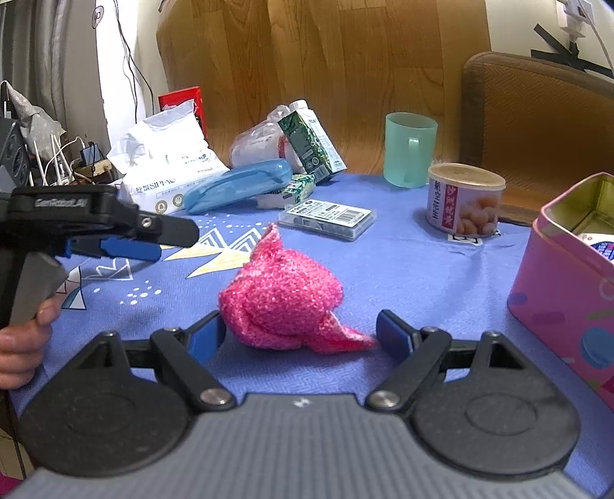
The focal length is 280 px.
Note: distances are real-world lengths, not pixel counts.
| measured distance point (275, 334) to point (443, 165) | 0.26 meters |
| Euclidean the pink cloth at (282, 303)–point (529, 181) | 0.44 meters |
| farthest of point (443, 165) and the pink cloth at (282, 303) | Point (443, 165) |
